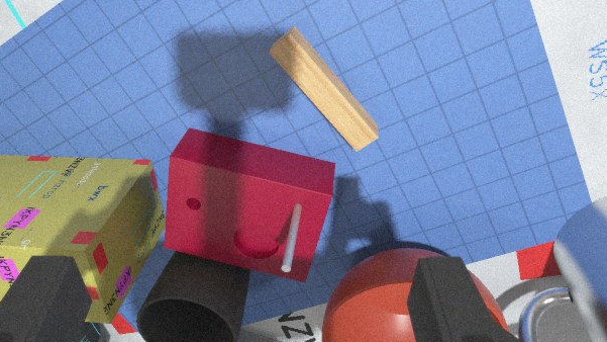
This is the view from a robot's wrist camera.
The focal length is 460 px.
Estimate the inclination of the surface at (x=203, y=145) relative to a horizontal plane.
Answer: Approximately 90°
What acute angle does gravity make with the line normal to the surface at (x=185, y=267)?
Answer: Approximately 86°
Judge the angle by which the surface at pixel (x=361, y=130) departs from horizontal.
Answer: Approximately 0°
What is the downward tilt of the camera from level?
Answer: Approximately 57°
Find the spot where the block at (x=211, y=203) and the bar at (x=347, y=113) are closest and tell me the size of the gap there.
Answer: Approximately 0.021 metres
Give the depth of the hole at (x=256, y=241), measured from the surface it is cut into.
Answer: Approximately 0.006 metres
